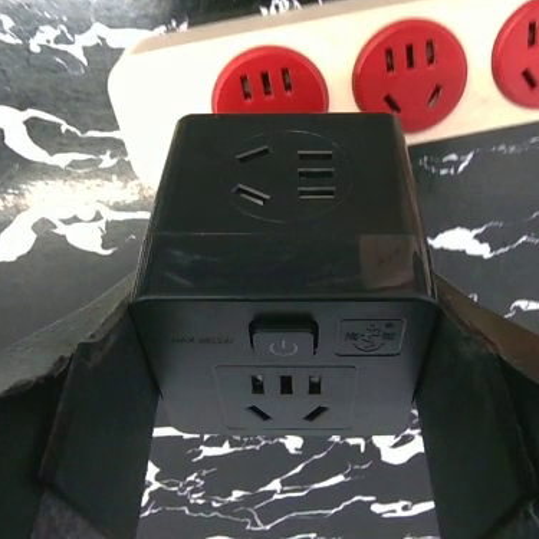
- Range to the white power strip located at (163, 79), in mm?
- 172 millimeters.
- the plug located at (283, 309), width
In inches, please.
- 2.2 inches.
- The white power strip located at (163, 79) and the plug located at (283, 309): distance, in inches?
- 3.7 inches.
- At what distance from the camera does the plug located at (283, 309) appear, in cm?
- 10.6 centimeters.
